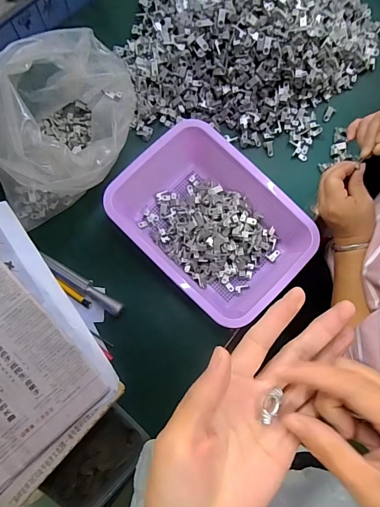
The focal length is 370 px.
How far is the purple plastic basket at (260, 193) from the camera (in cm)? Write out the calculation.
Edges: (141, 153), (281, 293)
Real size ≈ 28.7 cm
Size in the image = sqrt((281 - 141)^2 + (293 - 153)^2) = 198 px
Depth = focal length * real size / size in the image = 370 * 28.7 / 198 = 53.6 cm
